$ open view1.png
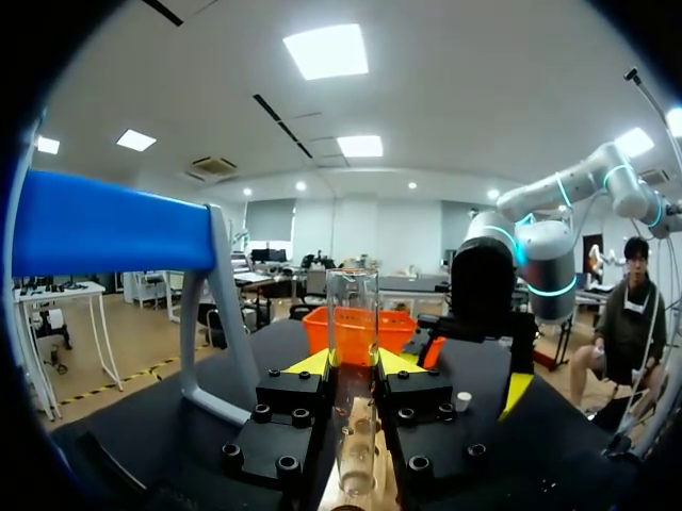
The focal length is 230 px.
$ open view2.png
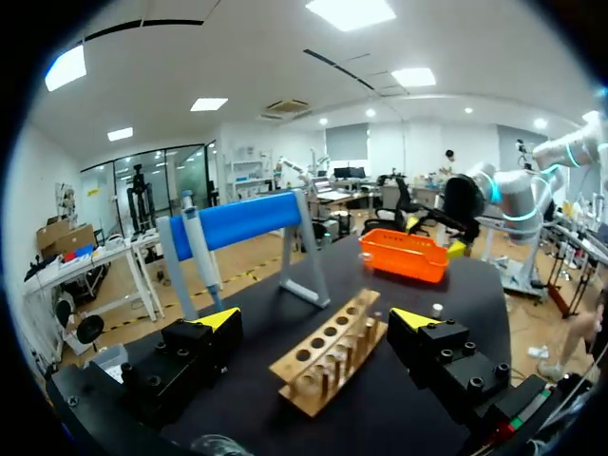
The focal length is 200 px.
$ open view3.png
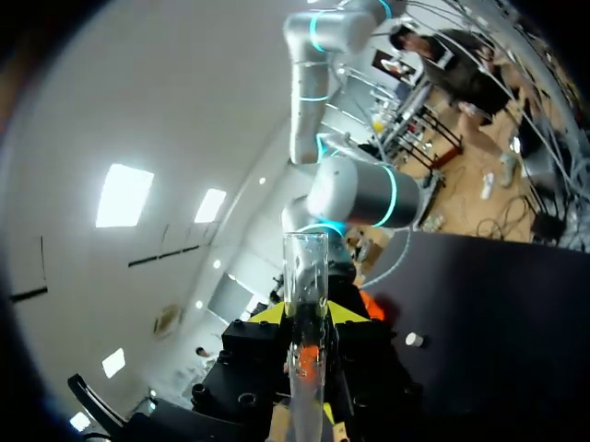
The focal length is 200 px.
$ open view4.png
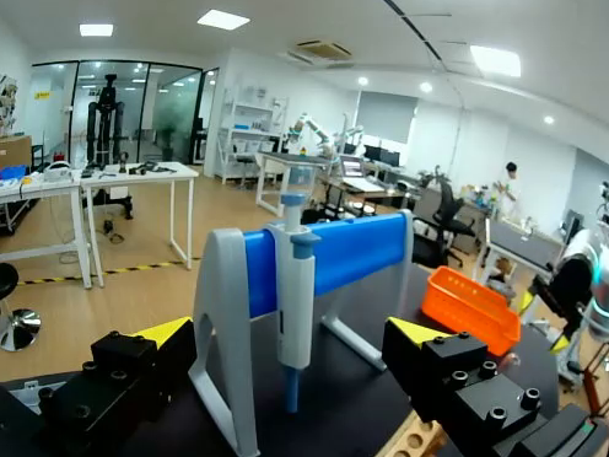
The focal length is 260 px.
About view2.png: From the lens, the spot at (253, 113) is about 3.8 metres away.
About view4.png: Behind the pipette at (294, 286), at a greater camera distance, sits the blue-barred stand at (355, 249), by 0.1 metres.
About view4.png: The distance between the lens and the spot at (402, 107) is 5.1 metres.
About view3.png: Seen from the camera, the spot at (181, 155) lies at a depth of 1.8 metres.
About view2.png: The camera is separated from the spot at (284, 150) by 5.2 metres.
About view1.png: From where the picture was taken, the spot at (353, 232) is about 5.2 metres away.
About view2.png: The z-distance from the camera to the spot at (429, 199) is 3.3 metres.
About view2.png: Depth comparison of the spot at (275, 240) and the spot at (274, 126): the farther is the spot at (274, 126).
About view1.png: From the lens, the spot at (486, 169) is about 3.1 metres away.
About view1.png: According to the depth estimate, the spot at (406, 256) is 5.1 metres from the camera.
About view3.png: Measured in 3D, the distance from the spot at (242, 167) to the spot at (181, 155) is 1.6 metres.
